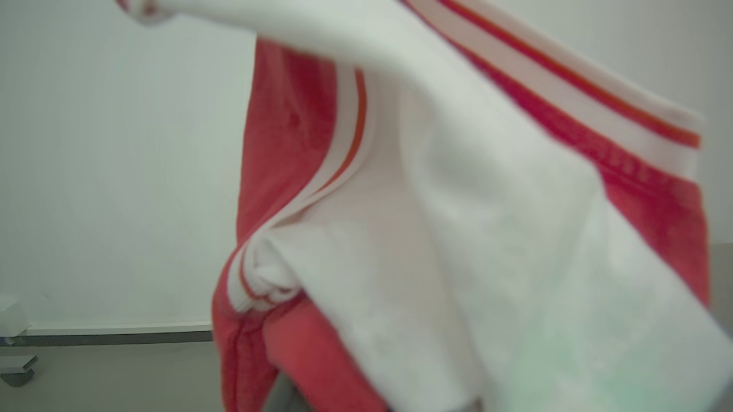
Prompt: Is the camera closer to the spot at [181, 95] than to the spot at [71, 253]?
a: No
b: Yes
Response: b

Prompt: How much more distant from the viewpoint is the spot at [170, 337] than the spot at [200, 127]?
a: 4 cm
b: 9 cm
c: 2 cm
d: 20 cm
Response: d

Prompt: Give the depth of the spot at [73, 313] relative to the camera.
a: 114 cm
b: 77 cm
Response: b

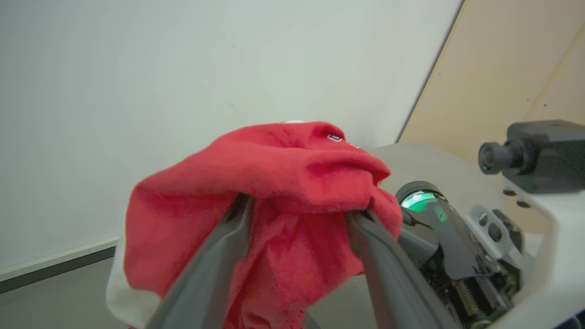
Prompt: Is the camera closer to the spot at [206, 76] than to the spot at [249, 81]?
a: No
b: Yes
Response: b

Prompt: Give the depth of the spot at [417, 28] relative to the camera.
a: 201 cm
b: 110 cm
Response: b

